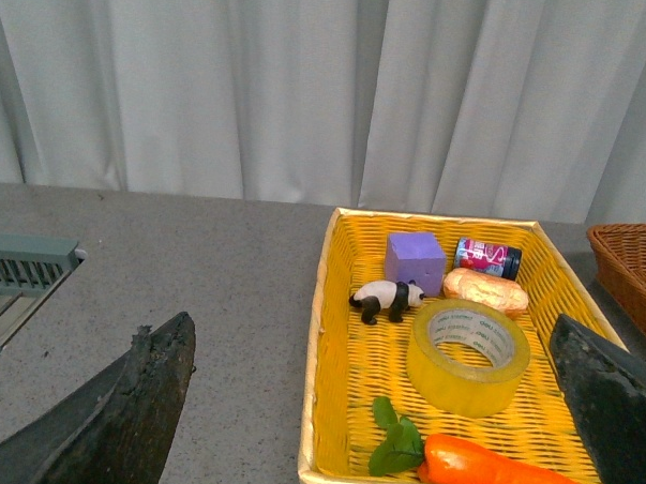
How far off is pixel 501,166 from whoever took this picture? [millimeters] 682 millimeters
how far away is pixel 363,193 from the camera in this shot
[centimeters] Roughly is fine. 71 centimeters
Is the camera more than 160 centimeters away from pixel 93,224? nope
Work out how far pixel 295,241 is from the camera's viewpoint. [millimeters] 634 millimeters
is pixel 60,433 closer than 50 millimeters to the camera nope
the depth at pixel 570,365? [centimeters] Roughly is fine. 9 centimeters
